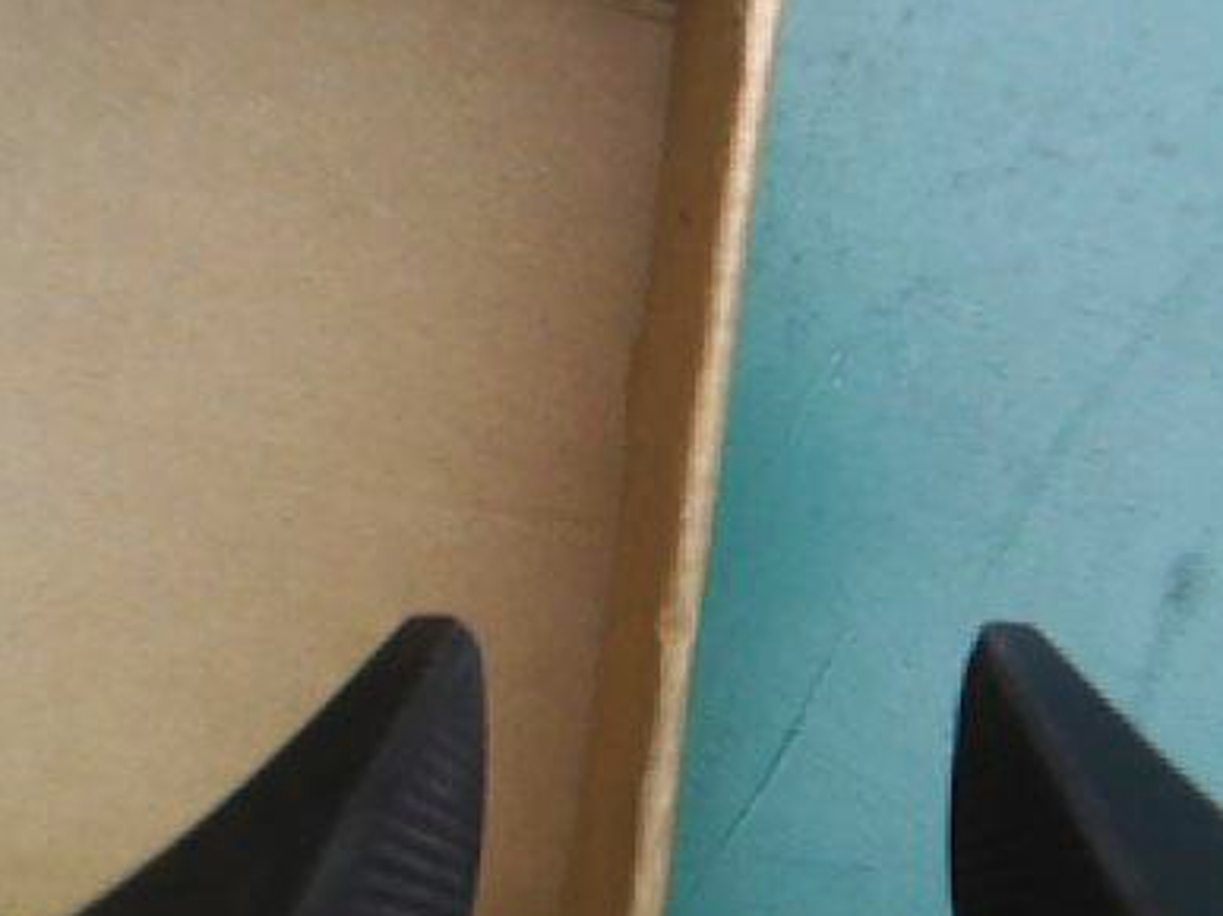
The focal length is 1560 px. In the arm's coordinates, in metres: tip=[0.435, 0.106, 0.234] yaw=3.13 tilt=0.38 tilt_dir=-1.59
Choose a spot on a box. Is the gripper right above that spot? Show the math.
Box: at (232, 86)
Where the gripper would land: (700, 520)
Gap right in the image: about -0.082 m
Gap up in the image: about 0.073 m
Image right, in the arm's axes = (cos(yaw), sin(yaw)) = (cos(3.13), sin(3.13)) = (-1.000, 0.012)
Image up, in the arm's axes = (-sin(yaw), cos(yaw)) = (-0.012, -1.000)
Move = gap right * image right + gap up * image up = -0.082 * (-1.000, 0.012) + 0.073 * (-0.012, -1.000) = (0.081, -0.074) m
Target = tip + move = (0.435, 0.106) + (0.081, -0.074) = (0.516, 0.032) m
Distance to move = sqrt(0.081^2 + (-0.074)^2) = 0.110 m
Lined up (within 0.02 m)? 0.110 >= 0.02, so no
